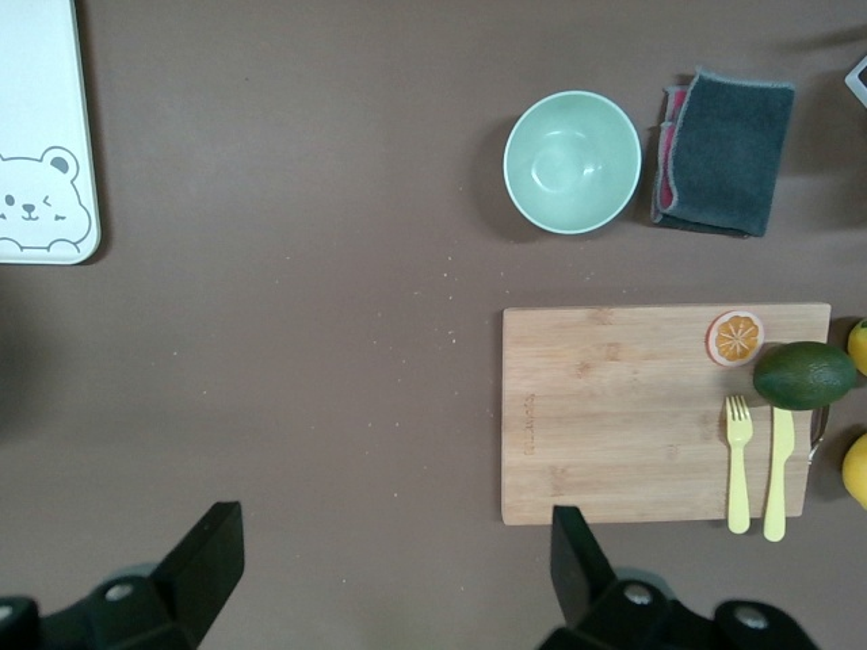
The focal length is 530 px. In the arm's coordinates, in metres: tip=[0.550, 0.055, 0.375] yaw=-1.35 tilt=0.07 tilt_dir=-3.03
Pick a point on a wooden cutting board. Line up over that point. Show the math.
Wooden cutting board: at (615, 392)
Going straight down, the gripper lands at: (425, 319)
Gap right in the picture: about 0.192 m
Gap up in the picture: about -0.075 m
Picture right, in the arm's axes = (cos(yaw), sin(yaw)) = (cos(-1.35), sin(-1.35)) = (0.219, -0.976)
Picture up, in the arm's axes = (-sin(yaw), cos(yaw)) = (0.976, 0.219)
Move = gap right * picture right + gap up * picture up = 0.192 * (0.219, -0.976) + (-0.075) * (0.976, 0.219) = (-0.031, -0.204) m
New position = tip + move = (0.550, 0.055) + (-0.031, -0.204) = (0.519, -0.149) m
Length of the move = sqrt((-0.031)^2 + (-0.204)^2) = 0.206 m
Lined up to begin with (within 0.02 m)? 0.206 >= 0.02, so no
